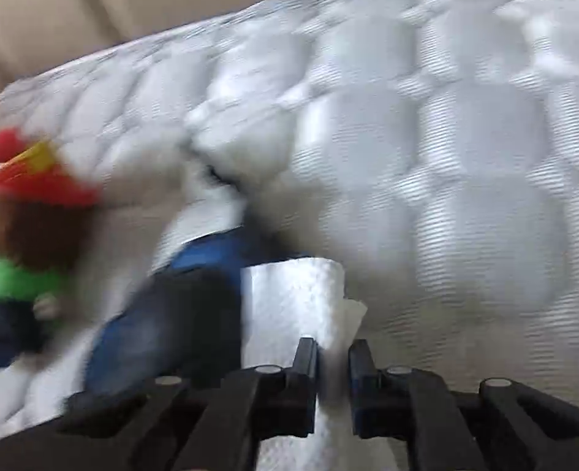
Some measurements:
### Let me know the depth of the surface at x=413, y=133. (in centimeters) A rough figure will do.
Approx. 22 centimeters

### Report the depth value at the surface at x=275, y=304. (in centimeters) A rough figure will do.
Approx. 15 centimeters

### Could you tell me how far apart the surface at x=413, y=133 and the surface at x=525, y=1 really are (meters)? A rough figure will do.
Approx. 0.15 meters

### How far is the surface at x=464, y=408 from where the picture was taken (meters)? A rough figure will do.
Approx. 0.08 meters

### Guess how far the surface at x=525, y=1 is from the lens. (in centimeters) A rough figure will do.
Approx. 25 centimeters

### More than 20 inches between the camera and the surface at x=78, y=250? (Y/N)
N

